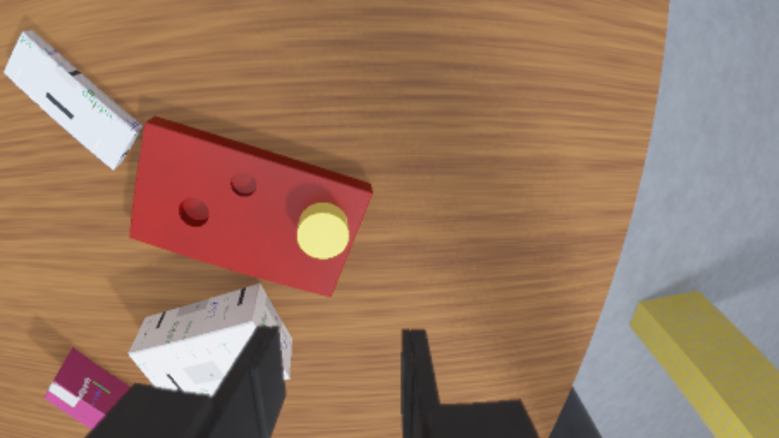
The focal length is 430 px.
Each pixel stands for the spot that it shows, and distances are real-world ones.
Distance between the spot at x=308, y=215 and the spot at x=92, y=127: 0.110 m
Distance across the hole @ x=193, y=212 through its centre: 0.015 m
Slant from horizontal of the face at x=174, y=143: 1°
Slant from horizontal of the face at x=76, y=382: 89°
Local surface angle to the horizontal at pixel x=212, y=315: 90°
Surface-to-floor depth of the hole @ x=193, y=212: 0.007 m
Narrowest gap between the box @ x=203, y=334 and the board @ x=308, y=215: 0.011 m
